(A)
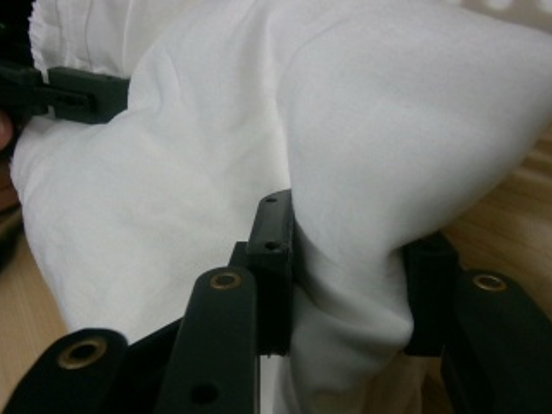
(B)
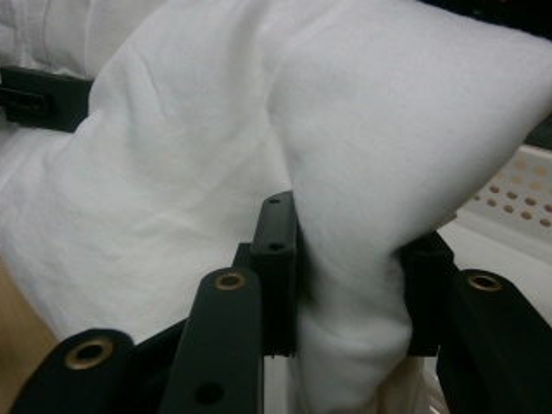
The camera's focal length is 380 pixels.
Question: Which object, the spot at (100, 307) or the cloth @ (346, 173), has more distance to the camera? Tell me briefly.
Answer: The farther one is the spot at (100, 307).

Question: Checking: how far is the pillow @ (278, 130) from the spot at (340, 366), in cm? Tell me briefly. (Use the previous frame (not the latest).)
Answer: 6.2 cm or so.

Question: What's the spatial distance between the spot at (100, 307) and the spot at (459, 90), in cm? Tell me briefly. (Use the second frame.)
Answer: My estimate is 11.8 cm.

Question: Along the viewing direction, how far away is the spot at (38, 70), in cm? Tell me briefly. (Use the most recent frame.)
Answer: It's roughly 17.7 cm from the lens.

